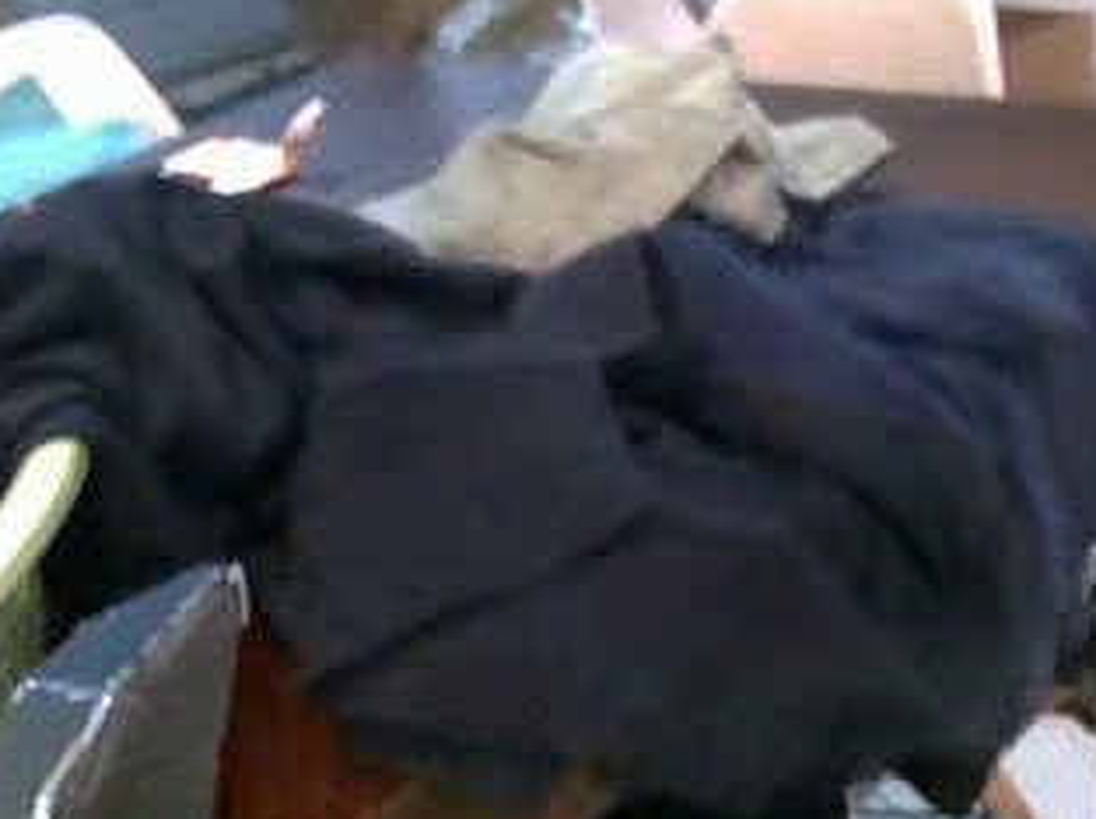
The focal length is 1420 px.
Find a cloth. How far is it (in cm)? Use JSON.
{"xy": [632, 141], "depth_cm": 54.6}
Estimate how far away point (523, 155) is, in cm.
57.0
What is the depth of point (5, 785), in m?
0.08
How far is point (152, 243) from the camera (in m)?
0.42
